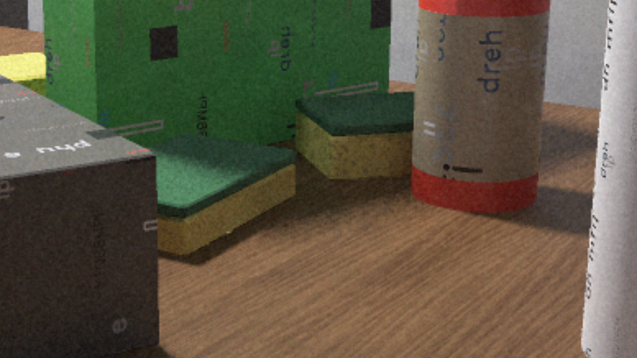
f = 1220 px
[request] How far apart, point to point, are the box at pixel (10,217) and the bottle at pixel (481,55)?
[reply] approx. 260 mm
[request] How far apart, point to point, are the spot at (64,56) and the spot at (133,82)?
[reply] approx. 41 mm
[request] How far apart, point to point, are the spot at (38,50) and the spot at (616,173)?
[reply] approx. 646 mm
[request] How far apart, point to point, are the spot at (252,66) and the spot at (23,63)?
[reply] approx. 155 mm
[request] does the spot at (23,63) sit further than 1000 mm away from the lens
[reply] no
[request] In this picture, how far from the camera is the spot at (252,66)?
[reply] approx. 680 mm
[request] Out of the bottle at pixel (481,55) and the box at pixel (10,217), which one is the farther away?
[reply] the bottle
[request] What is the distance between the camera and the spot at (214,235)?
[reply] approx. 542 mm
